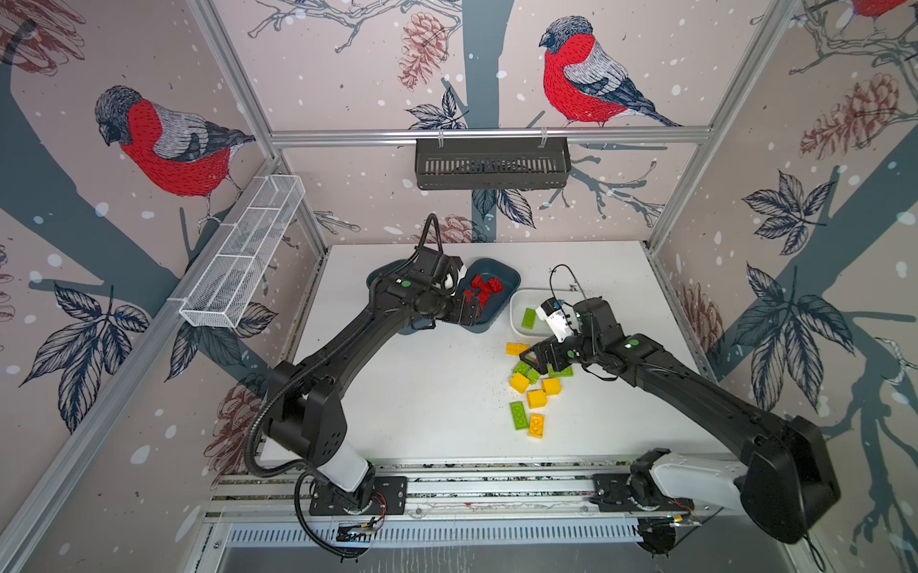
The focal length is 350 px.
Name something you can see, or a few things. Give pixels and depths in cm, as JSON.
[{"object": "white mesh wire shelf", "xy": [243, 249], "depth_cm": 81.0}, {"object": "black hanging wire basket", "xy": [441, 164], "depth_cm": 97.4}]
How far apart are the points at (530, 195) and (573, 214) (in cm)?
18.3
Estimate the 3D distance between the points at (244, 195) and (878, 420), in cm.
134.7
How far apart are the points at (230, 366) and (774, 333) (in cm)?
124.0
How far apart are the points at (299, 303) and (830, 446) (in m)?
1.365
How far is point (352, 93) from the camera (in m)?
0.911
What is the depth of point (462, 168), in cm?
109.0
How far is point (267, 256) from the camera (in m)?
0.798
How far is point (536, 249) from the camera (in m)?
1.252
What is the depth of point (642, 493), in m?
0.659
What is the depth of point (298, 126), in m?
0.947
